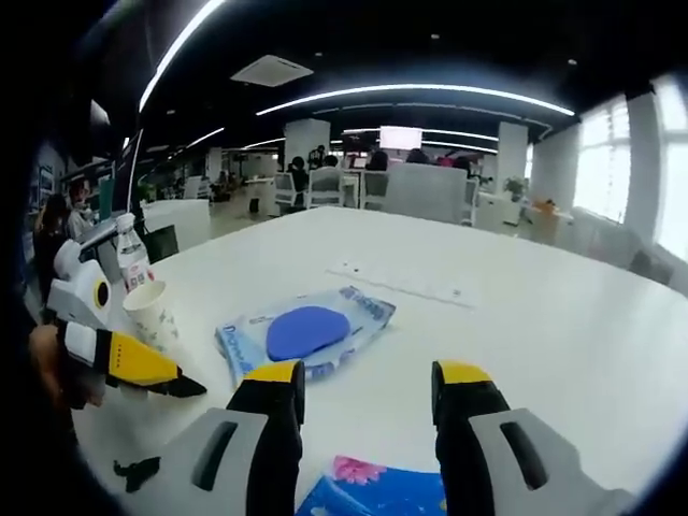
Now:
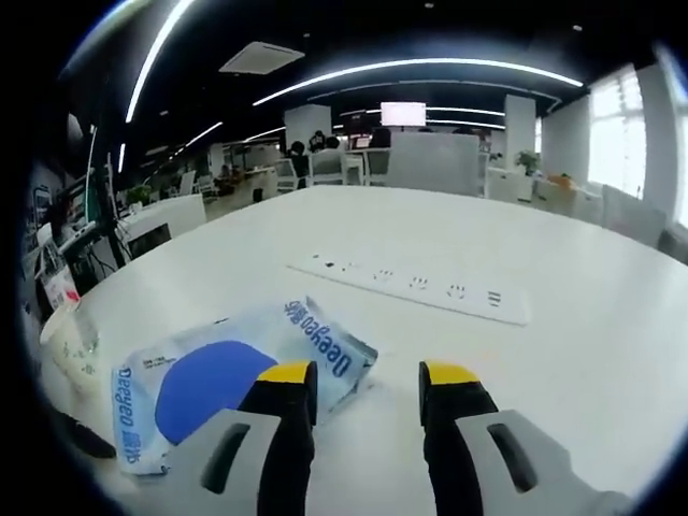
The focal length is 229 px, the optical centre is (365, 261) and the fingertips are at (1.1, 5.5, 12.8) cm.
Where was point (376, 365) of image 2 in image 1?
[395, 314]
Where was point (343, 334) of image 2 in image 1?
[378, 300]
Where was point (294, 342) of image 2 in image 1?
[351, 306]
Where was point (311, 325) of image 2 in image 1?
[359, 297]
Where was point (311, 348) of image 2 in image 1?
[361, 308]
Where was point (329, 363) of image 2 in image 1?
[371, 315]
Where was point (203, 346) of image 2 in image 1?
[294, 309]
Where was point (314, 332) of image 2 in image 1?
[362, 300]
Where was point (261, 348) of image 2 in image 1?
[333, 310]
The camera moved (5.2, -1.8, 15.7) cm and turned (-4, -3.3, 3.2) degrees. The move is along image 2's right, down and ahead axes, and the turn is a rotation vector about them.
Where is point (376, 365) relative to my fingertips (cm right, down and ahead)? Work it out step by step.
Same point in image 1: (395, 314)
Lens distortion: too large to triangulate
Depth by eye ≈ 15.1 cm
Right of the camera ≈ 0.7 cm
Down from the camera ≈ 7.4 cm
Offset = (right, down, depth) − fingertips = (0.7, 7.4, 15.1) − (1.1, 5.5, 12.8) = (-0.4, 1.9, 2.3) cm
Between the fingers? no
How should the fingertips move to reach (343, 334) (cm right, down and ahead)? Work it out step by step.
Same point in image 1: (378, 300)
Lens distortion: small
Without the rotation = (378, 300) rotated by (4, 3.3, -3.2) degrees = (393, 283)
Shift in y = 283 − 334 = -51 px
Pixels from centre = 283 − 261 = 22 px
Depth = (focal length × move down − pixels from centre × move ahead) / shift = (229 × (-1.8) − 22 × 15.7) / (-51) = (-412.2 − 345.4) / (-51) = -757.6 / (-51) = 14.9 cm
Right of the camera ≈ -1.5 cm
Down from the camera ≈ 4.9 cm
Offset = (right, down, depth) − fingertips = (-1.5, 4.9, 14.9) − (1.1, 5.5, 12.8) = (-2.6, -0.6, 2.1) cm
Between the fingers? no
